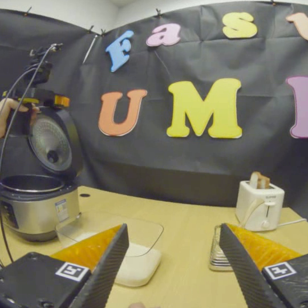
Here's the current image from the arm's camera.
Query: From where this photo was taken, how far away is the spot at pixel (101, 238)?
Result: 11.6 centimetres
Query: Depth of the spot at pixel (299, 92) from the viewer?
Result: 58.3 centimetres
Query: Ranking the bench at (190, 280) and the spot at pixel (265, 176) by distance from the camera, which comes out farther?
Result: the spot at pixel (265, 176)
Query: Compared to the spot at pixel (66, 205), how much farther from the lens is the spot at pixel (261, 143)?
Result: 21.4 centimetres
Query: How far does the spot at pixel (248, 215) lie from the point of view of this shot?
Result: 50.2 centimetres
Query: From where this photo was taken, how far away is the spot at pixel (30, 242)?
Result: 37.6 centimetres
